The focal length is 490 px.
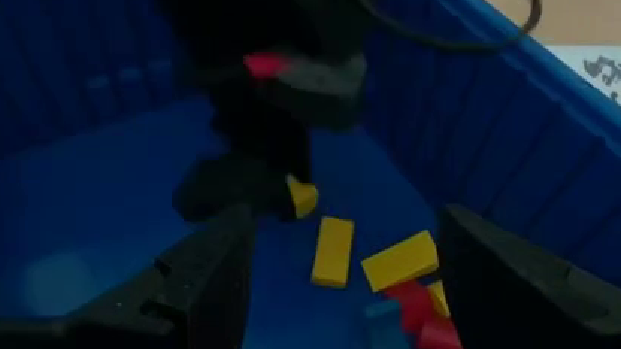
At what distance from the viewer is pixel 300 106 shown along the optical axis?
305 millimetres

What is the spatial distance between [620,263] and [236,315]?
301 mm

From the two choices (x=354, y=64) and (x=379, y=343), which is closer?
(x=354, y=64)

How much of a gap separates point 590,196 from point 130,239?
14.31 inches

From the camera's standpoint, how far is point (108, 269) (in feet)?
1.376

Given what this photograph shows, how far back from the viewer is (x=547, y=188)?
33.9cm

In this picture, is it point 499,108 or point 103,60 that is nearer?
point 499,108

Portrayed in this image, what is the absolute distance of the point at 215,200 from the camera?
0.308 meters

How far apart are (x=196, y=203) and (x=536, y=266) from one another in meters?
0.260

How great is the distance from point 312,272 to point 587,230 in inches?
8.24

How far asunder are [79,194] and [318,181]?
231 millimetres

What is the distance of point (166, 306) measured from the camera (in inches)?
2.47

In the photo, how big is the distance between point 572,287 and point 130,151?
47.9 cm

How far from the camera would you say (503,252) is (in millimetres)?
81

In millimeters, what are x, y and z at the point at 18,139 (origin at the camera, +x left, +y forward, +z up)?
(289, 468, 35)

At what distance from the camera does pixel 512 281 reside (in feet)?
0.248

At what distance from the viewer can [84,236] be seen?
43.5 centimetres

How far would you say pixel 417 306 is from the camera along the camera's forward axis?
0.408m

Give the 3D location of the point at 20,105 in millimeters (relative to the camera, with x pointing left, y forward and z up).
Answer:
(273, 442, 65)

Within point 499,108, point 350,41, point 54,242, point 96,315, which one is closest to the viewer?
point 96,315

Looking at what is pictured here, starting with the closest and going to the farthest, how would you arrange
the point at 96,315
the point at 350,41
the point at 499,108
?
the point at 96,315
the point at 350,41
the point at 499,108

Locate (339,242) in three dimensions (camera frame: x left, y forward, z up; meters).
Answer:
(-0.025, 0.436, -0.059)

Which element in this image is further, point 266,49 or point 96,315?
point 266,49
